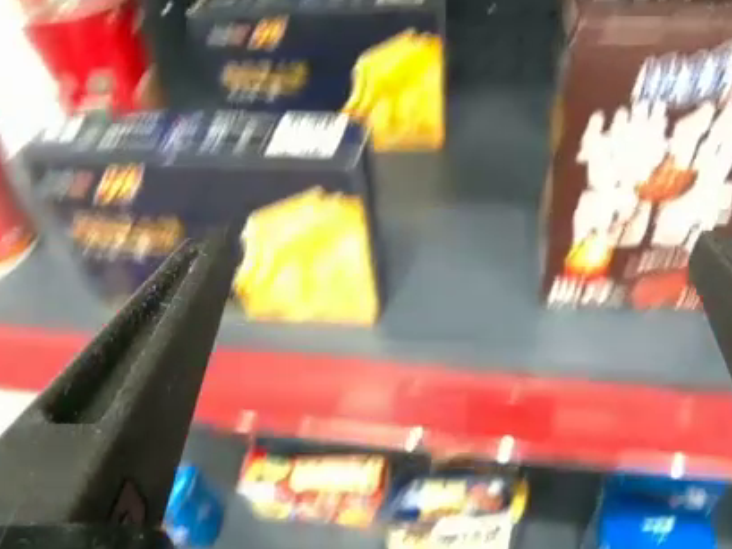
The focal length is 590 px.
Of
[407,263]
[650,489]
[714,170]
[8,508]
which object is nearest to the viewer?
[8,508]

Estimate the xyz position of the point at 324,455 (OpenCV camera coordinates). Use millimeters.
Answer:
(-41, 191, 635)

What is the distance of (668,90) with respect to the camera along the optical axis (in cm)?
21.7

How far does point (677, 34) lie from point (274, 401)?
248 millimetres

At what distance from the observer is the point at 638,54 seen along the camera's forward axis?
0.689 ft

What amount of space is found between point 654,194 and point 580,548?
475mm

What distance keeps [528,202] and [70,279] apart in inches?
11.01

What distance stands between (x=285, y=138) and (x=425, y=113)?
175 mm

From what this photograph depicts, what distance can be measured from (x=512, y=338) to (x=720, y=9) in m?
0.168

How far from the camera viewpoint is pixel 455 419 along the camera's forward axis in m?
0.299

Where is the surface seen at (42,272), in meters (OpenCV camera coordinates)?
(-0.187, -0.001, 0.363)

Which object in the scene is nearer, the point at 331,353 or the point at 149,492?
the point at 149,492

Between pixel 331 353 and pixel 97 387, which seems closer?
pixel 97 387

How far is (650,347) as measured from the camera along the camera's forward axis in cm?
28.6

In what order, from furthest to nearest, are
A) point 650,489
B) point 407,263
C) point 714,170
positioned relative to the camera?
point 650,489 > point 407,263 > point 714,170

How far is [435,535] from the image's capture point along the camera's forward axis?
509 mm

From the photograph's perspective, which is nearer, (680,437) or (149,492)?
(149,492)

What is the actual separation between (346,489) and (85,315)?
353 mm

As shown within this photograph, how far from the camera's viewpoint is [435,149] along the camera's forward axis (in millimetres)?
429

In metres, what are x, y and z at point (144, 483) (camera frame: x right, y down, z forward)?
(-0.030, 0.029, 0.084)

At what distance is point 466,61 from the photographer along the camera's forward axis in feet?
1.589

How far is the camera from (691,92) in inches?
8.53

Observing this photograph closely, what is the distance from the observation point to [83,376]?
0.085m
